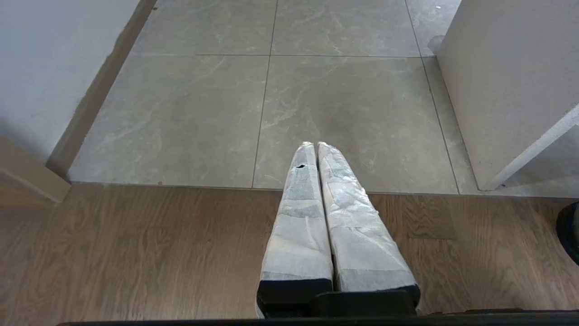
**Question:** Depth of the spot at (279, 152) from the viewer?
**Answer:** approx. 0.960 m

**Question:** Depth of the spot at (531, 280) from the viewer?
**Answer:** approx. 0.735 m

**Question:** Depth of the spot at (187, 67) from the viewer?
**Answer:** approx. 1.198 m

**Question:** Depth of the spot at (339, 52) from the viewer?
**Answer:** approx. 1.219 m

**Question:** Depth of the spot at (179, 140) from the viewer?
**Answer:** approx. 0.996 m

